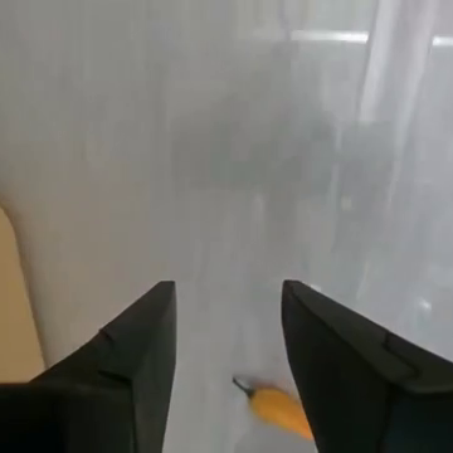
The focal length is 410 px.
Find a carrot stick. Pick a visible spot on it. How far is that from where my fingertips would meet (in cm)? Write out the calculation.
Where the fingertips would meet: at (230, 298), depth ≈ 10.9 cm
Carrot stick: at (277, 407), depth ≈ 23.0 cm
Ahead = object depth - fingertip depth = 23.0 - 10.9 = 12.1 cm
Right of the fingertips ≈ 3.9 cm
Down from the fingertips ≈ 8.2 cm
Straight-line distance = √(ahead² + right² + down²) = √(12.1² + 3.9² + 8.2²) = 15.1 cm
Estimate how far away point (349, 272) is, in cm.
20.5
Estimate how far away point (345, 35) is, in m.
0.17
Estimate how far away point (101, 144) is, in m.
0.21
